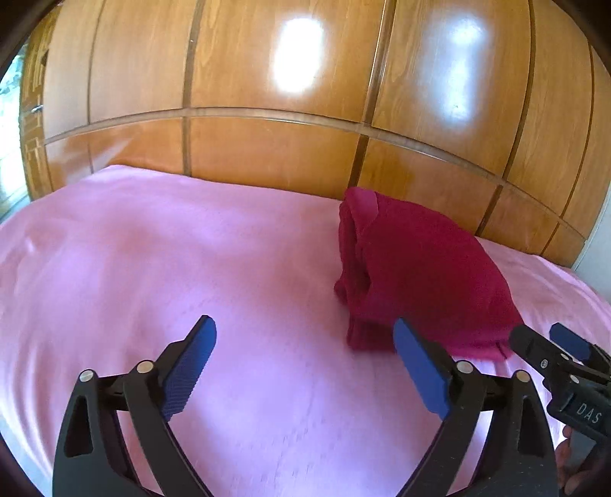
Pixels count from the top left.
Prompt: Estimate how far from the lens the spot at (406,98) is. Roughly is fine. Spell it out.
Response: Three hundred sixty-six millimetres.

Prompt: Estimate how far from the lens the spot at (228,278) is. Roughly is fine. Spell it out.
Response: Two hundred thirty-nine millimetres.

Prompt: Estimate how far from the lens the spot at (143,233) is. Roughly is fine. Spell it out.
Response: Two hundred seventy-six millimetres.

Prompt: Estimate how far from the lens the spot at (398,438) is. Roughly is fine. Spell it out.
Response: One hundred twenty-eight millimetres.

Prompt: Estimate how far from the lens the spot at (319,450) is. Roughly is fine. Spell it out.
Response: One hundred twenty millimetres.

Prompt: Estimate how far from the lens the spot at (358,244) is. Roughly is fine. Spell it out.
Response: Two hundred nineteen millimetres.

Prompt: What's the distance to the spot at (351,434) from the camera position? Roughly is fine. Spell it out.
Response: One hundred thirty-one millimetres.

